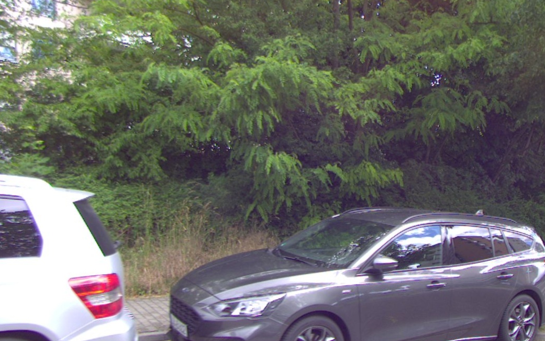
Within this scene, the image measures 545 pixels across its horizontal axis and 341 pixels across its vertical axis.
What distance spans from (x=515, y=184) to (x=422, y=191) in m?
4.15

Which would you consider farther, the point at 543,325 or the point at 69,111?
the point at 69,111

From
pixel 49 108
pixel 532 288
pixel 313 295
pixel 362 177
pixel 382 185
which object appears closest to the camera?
pixel 313 295

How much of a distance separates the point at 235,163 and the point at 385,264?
5.14 metres

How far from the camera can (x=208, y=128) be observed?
7889mm

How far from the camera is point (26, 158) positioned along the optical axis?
8.20m

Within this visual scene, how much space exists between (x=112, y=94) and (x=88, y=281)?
5.37 m

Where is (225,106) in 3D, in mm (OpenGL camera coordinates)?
(-654, 877, -7635)

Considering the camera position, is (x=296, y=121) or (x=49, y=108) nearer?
(x=49, y=108)

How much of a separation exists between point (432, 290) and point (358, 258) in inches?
35.6

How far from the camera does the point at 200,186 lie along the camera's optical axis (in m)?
9.75

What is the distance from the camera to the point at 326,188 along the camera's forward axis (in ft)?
33.1

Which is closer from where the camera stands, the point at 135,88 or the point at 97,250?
the point at 97,250

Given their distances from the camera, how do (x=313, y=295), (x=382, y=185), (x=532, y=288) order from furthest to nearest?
(x=382, y=185) → (x=532, y=288) → (x=313, y=295)

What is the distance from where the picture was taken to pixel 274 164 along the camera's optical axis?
757 cm

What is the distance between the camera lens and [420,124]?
962 centimetres

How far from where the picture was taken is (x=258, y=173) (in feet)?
28.7

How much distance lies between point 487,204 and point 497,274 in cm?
662

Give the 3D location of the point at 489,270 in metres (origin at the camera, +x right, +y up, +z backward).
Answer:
(2.28, -1.00, -5.18)

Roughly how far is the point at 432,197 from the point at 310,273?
706 centimetres

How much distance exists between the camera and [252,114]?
24.7ft

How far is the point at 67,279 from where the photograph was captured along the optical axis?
3.38 metres

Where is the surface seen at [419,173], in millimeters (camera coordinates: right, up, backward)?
(3100, -62, -10714)
